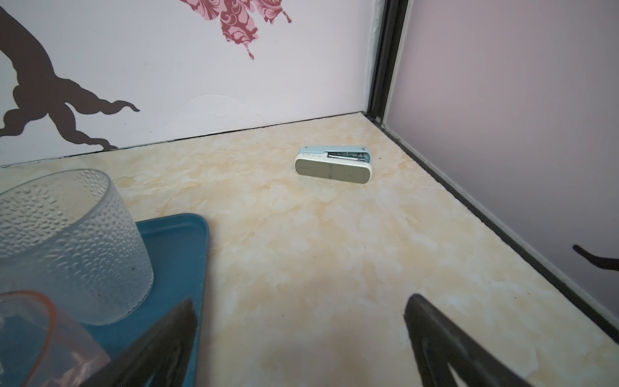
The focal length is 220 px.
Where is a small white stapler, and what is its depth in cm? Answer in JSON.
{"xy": [338, 163], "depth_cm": 29.6}
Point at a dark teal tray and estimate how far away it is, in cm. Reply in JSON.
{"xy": [175, 235], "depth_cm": 24.7}
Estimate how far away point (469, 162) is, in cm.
32.0
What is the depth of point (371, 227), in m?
0.250
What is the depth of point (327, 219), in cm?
26.1
